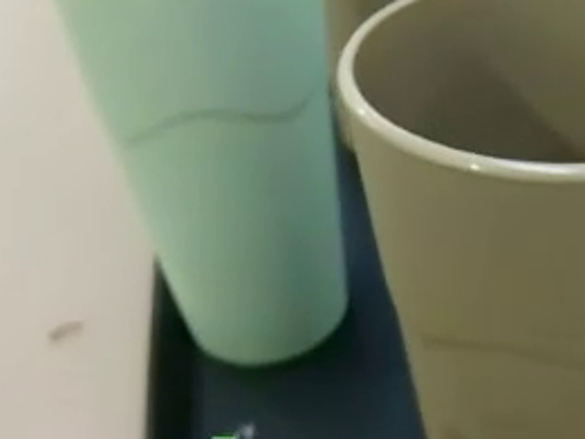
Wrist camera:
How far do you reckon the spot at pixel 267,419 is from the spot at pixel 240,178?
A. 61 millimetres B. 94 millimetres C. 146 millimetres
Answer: B. 94 millimetres
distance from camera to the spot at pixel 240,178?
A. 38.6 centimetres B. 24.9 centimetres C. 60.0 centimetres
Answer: B. 24.9 centimetres
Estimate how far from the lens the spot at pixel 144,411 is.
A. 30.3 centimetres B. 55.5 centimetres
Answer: A. 30.3 centimetres
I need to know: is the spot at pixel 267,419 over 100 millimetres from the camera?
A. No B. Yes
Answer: B. Yes
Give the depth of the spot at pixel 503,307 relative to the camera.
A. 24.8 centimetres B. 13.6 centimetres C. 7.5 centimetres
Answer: B. 13.6 centimetres
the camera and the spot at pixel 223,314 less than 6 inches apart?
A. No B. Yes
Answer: A. No
